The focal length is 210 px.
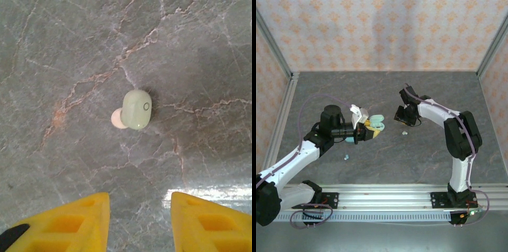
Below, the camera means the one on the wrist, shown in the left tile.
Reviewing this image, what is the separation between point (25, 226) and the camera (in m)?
0.064

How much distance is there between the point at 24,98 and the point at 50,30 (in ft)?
0.179

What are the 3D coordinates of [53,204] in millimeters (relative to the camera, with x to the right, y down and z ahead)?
(-61, 66, 177)

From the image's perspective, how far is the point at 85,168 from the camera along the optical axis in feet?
0.491

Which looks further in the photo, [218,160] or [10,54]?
[10,54]

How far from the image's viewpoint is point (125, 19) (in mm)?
108

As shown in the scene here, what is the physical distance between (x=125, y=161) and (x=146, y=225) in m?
0.049

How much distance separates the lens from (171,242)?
5.38 inches

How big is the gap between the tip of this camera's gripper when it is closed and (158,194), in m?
0.041

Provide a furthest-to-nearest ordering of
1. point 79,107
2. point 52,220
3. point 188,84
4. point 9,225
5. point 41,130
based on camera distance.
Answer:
point 9,225 → point 41,130 → point 79,107 → point 188,84 → point 52,220

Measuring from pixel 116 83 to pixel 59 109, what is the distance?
4.9 cm

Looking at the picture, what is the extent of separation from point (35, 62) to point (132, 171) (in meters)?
0.098

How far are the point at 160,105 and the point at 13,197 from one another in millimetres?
170

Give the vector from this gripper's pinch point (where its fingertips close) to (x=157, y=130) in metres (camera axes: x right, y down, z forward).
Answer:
(0.012, -0.032, 0.025)

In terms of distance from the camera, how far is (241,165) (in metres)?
0.104

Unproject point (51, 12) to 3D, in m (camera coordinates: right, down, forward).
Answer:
(-0.045, -0.069, 0.126)

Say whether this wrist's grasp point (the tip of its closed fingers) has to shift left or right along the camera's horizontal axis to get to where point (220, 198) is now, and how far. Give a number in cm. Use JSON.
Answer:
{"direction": "right", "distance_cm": 4.7}

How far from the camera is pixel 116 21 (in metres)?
0.110

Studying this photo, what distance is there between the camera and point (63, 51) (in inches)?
5.11

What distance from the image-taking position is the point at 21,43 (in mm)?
143

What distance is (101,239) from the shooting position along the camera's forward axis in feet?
0.252

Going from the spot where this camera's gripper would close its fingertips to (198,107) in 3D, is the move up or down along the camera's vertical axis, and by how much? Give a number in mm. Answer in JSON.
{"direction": "up", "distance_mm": 44}

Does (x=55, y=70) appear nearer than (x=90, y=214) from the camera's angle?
No

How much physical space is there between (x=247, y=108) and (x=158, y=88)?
0.149ft

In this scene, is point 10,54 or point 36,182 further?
point 36,182

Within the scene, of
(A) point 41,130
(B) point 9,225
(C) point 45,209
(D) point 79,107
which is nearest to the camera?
(D) point 79,107

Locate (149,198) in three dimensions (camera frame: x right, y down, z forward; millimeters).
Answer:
(15, 48, 134)
